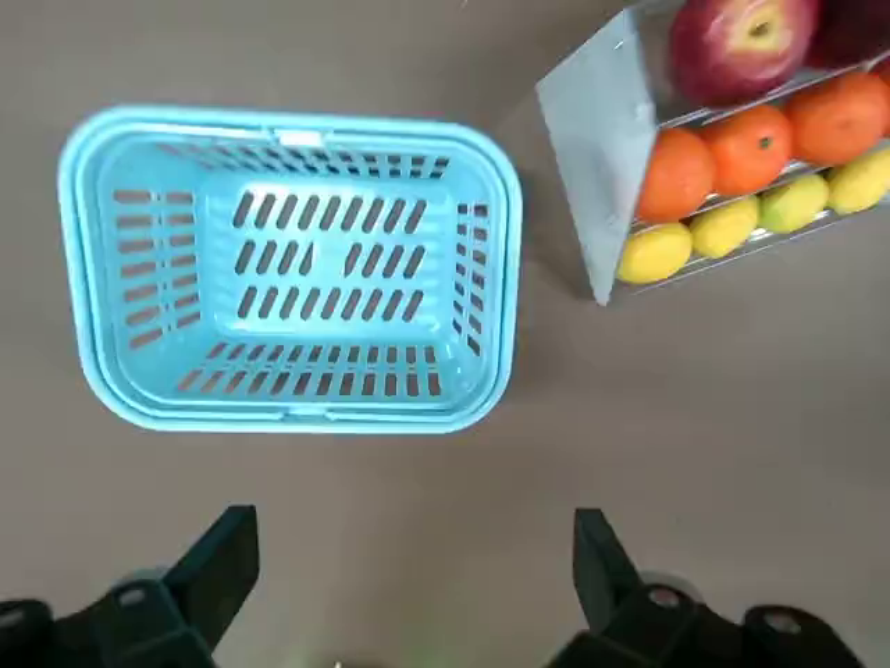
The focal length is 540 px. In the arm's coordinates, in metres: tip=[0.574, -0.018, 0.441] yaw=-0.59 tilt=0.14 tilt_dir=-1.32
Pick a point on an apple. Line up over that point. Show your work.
Apple: pixel (737, 49)
Where the gripper would land: (405, 301)
Gap right in the image ≈ 0.193 m
Gap up in the image ≈ 0.181 m
Image right, in the arm's axes = (cos(yaw), sin(yaw)) = (cos(-0.59), sin(-0.59)) = (0.831, -0.556)
Image up, in the arm's axes = (-sin(yaw), cos(yaw)) = (0.556, 0.831)
Move = gap right · image right + gap up · image up = 0.193 · (0.831, -0.556) + 0.181 · (0.556, 0.831) = (0.261, 0.043) m
Goal = tip + move = (0.574, -0.018) + (0.261, 0.043) = (0.835, 0.025) m
Distance to move = √(0.261² + 0.043²) = 0.265 m
Lined up before the move (within 0.02 m)? 0.265 ≥ 0.02, so no
